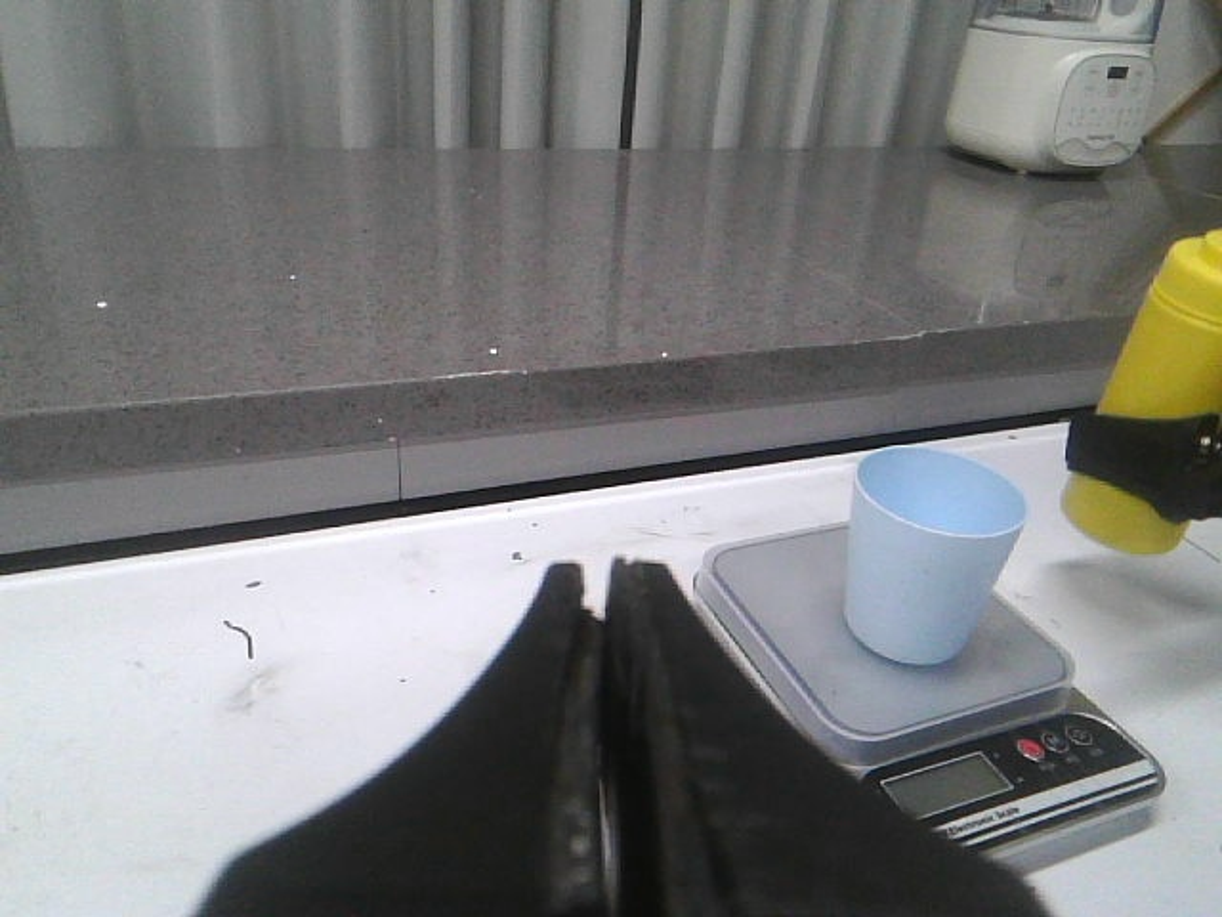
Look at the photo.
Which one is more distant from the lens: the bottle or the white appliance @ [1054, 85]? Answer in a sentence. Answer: The white appliance lies farther out.
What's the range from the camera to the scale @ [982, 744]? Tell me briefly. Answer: 42.2 cm from the camera.
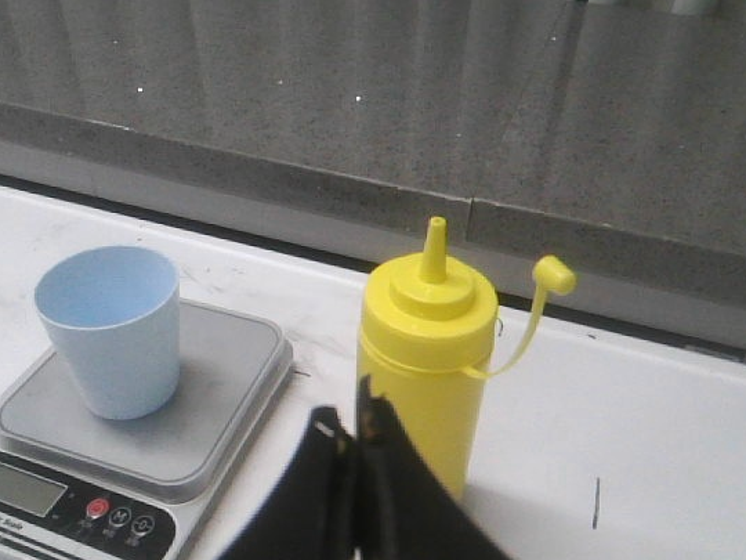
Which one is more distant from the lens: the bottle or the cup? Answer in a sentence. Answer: The cup lies farther out.
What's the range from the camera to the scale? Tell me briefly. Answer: 37.5 cm from the camera.
